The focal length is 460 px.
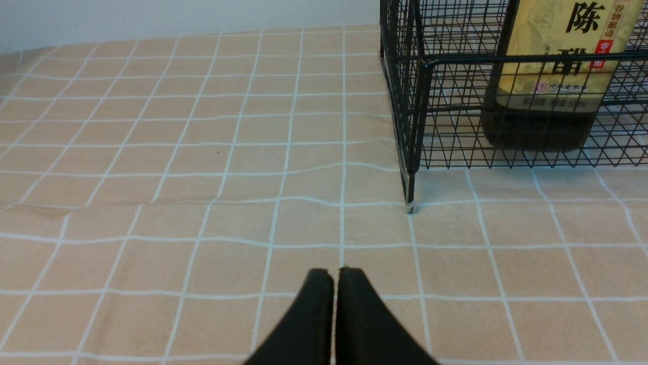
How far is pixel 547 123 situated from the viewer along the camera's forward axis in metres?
0.319

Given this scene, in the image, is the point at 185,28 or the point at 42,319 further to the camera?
the point at 185,28

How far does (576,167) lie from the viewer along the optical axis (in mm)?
368

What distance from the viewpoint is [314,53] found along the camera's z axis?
534 mm

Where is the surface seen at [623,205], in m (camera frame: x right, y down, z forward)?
(0.217, 0.012, 0.335)

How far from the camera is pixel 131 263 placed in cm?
31.2

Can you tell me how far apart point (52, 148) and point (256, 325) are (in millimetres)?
281

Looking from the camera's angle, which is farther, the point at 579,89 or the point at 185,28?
the point at 185,28

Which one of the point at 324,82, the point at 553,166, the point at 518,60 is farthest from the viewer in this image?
the point at 324,82

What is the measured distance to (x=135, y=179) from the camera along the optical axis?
38.1cm

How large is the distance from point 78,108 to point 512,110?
1.358 feet

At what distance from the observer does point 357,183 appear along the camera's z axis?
363 mm

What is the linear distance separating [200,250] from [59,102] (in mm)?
287

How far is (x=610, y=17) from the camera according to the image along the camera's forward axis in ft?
0.867

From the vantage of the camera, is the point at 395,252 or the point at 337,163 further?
the point at 337,163

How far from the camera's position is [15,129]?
0.450m

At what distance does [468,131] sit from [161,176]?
0.266m

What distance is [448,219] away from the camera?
1.085ft

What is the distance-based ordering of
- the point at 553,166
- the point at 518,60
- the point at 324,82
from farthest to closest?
the point at 324,82
the point at 553,166
the point at 518,60

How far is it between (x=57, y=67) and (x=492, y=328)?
543 mm

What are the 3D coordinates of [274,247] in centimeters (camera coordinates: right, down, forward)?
(-3.6, 4.1, 31.8)

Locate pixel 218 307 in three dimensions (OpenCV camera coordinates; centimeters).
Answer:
(-6.6, 7.4, 28.4)
